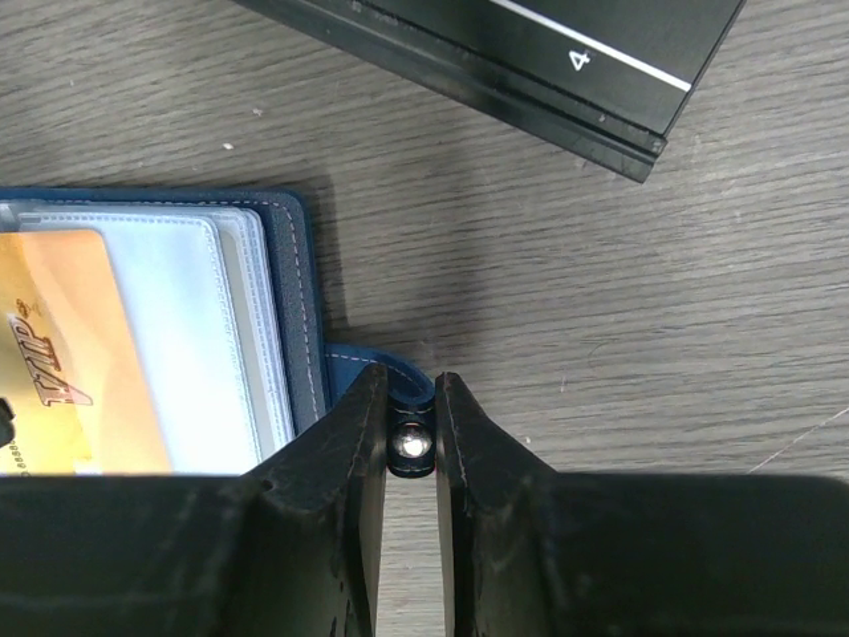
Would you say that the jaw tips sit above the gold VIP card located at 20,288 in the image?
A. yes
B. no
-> B.
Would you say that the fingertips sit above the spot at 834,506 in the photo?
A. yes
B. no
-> A.
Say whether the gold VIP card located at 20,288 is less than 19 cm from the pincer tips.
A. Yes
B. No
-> A.
